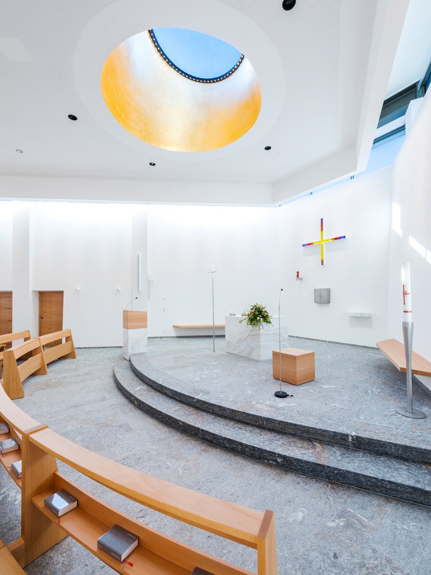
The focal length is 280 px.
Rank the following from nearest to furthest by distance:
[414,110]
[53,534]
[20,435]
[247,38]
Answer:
1. [53,534]
2. [20,435]
3. [247,38]
4. [414,110]

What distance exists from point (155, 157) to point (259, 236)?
3.46 m

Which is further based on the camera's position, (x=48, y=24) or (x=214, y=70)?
(x=214, y=70)

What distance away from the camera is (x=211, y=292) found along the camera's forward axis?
7.79m

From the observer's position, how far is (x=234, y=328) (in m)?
5.39

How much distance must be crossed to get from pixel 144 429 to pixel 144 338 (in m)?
2.76

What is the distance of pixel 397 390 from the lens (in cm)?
322

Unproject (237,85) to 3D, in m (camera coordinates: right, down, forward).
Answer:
(0.46, -4.13, 5.74)

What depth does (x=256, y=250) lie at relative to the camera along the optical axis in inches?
311

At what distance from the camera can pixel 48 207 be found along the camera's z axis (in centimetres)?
715

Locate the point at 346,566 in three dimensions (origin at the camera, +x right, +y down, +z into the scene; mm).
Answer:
(654, 1401, 1404)

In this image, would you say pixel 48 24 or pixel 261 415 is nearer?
pixel 261 415

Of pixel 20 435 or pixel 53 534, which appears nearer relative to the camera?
pixel 53 534

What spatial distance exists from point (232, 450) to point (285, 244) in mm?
6106

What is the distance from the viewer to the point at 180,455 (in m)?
2.42

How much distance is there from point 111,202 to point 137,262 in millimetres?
1599

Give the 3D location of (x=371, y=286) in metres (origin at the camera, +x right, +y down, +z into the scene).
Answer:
(3.19, -0.03, 5.73)

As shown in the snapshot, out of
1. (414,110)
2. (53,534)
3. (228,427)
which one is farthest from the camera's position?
(414,110)

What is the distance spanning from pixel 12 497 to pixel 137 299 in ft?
17.1

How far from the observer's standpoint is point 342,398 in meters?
2.96

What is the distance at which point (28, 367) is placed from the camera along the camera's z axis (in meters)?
4.65

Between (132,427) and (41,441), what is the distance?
70.3 inches

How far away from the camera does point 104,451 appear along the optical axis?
99.2 inches
